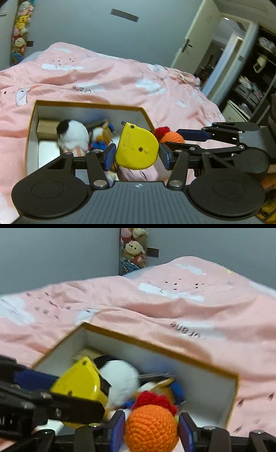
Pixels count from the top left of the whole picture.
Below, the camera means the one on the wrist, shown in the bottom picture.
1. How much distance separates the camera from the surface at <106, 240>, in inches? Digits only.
74.5
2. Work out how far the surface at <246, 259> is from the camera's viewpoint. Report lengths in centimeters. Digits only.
163.3
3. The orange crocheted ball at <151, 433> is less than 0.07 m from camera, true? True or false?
False
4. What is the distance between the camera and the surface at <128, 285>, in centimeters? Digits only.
70.3
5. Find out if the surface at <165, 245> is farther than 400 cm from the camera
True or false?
False
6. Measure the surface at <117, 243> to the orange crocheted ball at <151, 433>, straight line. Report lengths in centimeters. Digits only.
216.5
